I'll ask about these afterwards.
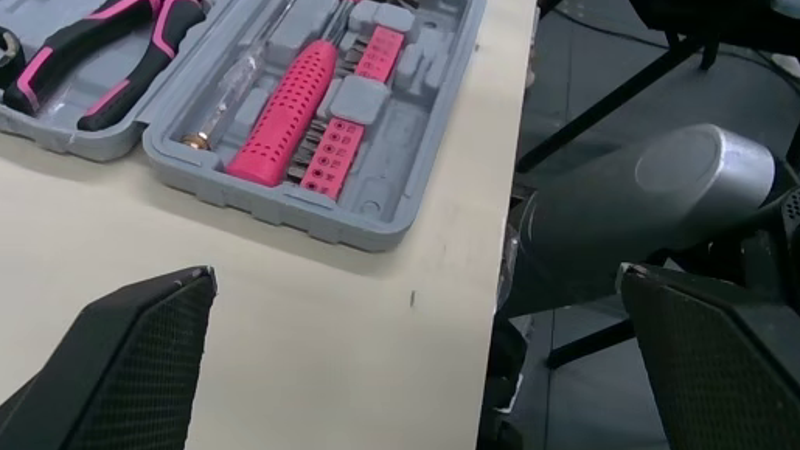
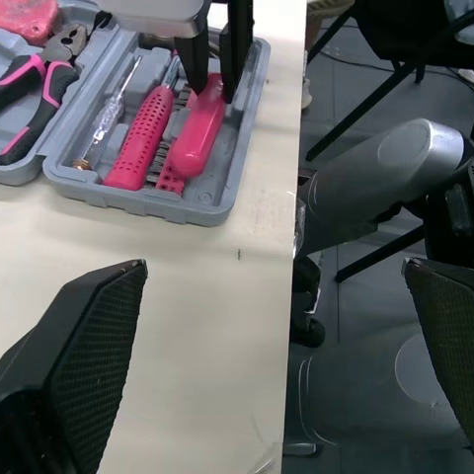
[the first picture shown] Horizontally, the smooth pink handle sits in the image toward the left.
